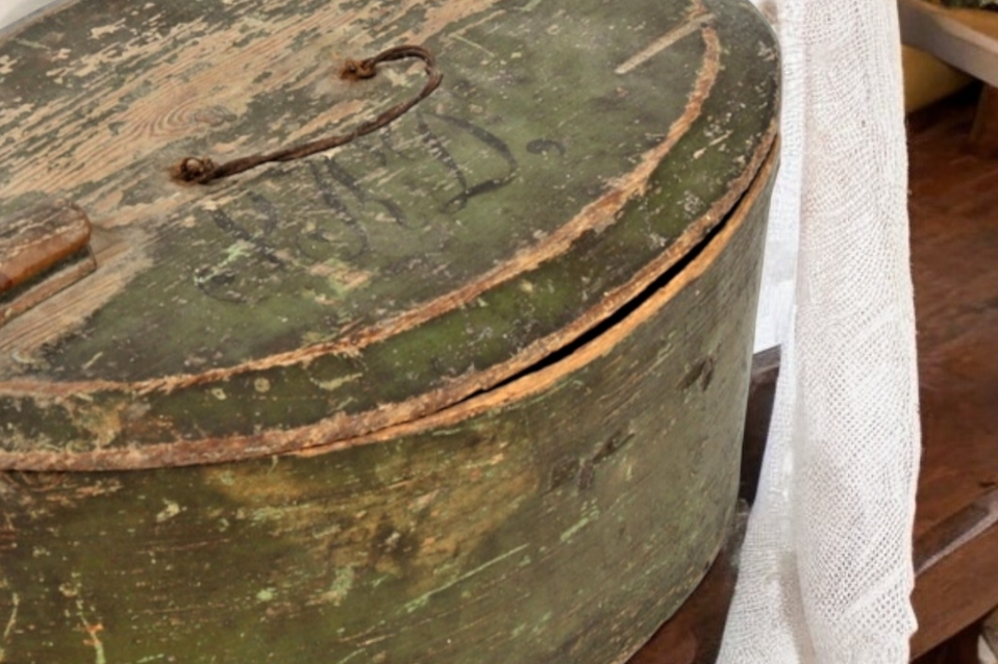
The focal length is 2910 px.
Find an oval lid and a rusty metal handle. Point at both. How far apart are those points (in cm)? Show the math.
Oval lid: at (295, 244), depth ~ 83.9 cm
Rusty metal handle: at (329, 142), depth ~ 88.7 cm
Offset across the image ~ 3.5 cm
Depth offset = 88.7 - 83.9 = 4.8 cm
Distance = sqrt(offset across the image**2 + depth offset**2) = sqrt(3.5**2 + 4.8**2) = 5.9 cm
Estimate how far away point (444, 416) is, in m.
0.81
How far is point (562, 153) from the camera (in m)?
0.88
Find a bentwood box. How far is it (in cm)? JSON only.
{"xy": [250, 384], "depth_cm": 79.5}
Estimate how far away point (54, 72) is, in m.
0.94
